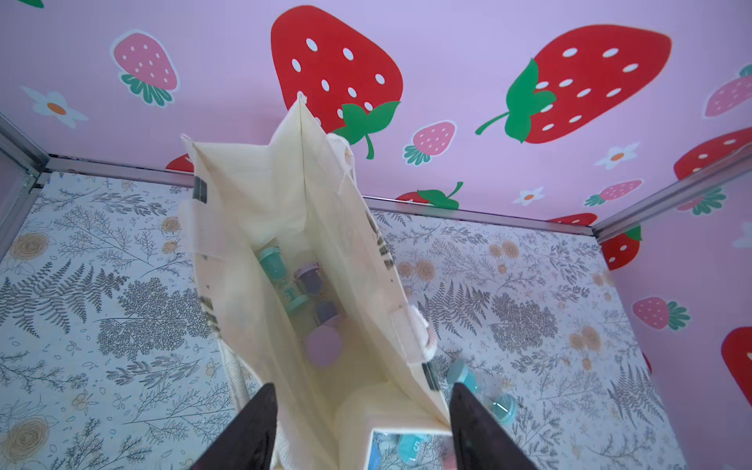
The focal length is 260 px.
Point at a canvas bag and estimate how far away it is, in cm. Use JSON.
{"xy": [278, 193], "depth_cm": 29.8}
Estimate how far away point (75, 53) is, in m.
0.32
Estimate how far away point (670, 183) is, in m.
0.52
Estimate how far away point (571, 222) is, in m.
0.64
